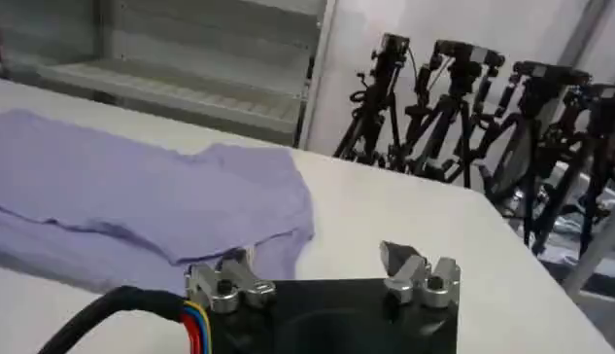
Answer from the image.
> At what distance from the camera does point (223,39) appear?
The camera is 133.1 cm from point (223,39).
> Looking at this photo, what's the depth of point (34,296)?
I'd say 27.0 cm.
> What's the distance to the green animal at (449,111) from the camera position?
I can't tell, because I don't see any green animal.
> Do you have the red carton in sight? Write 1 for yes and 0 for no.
0
